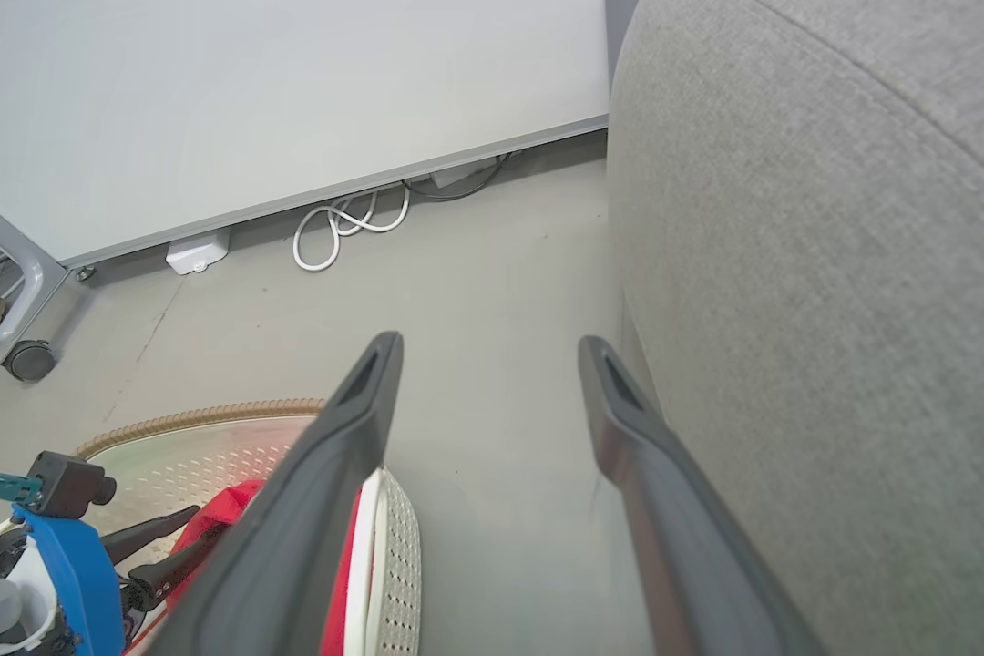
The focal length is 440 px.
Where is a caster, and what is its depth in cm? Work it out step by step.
Position in the image: (31, 359)
Edges: (14, 376), (48, 343)
Size in the image = sqrt((48 - 14)**2 + (376 - 343)**2) = 47 px
True size ~ 6.5 cm
Depth = focal length * true size / size in the image = 440 * 6.5 / 47 = 60.9 cm
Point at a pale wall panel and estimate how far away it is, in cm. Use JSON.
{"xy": [233, 109], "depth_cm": 55.6}
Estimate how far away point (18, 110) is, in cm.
52.3
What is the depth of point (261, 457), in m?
0.364
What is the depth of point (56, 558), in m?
0.225
